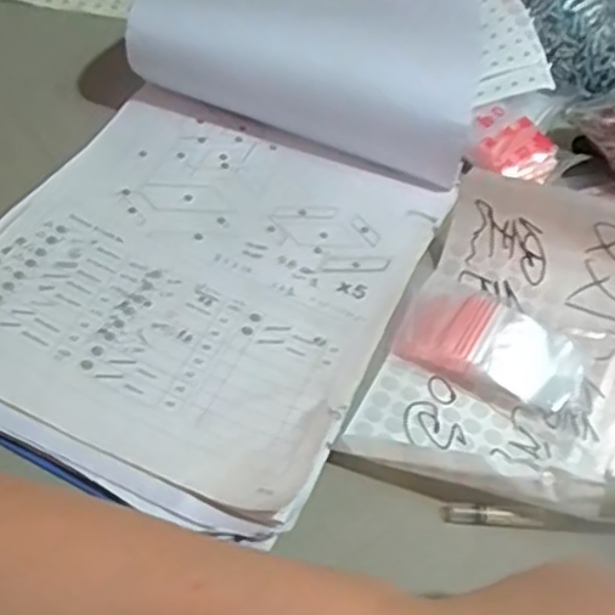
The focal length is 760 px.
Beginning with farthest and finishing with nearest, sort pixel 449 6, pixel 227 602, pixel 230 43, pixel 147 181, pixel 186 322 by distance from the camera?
1. pixel 449 6
2. pixel 230 43
3. pixel 147 181
4. pixel 186 322
5. pixel 227 602

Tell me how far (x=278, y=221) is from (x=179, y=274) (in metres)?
0.073

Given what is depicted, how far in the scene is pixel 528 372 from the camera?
403 millimetres

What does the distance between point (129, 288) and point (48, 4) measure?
0.274 metres

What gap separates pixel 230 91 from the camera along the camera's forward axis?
50.4cm

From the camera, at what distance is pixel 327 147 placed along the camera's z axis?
19.70 inches

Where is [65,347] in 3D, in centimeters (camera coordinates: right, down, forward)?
(-12.1, 2.0, 37.3)

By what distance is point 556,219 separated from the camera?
0.436m

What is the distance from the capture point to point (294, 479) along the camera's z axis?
0.335 metres

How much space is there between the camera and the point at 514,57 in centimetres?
53.5

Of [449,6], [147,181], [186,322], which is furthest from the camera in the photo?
[449,6]

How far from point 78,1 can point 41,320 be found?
299 mm

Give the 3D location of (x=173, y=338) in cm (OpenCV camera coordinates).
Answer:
(-7.0, 1.6, 39.0)

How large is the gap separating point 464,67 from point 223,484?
1.122 feet

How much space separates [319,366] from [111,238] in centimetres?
13.8

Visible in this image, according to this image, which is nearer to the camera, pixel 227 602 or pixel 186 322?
pixel 227 602

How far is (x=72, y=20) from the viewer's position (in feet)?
1.798

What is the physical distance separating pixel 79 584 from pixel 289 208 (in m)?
0.269

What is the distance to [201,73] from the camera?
49.5 centimetres

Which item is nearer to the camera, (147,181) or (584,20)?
(147,181)

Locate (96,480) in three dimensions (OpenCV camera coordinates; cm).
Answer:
(-9.6, 7.9, 33.5)

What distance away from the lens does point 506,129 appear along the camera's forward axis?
1.696ft

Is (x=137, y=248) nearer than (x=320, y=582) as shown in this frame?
No
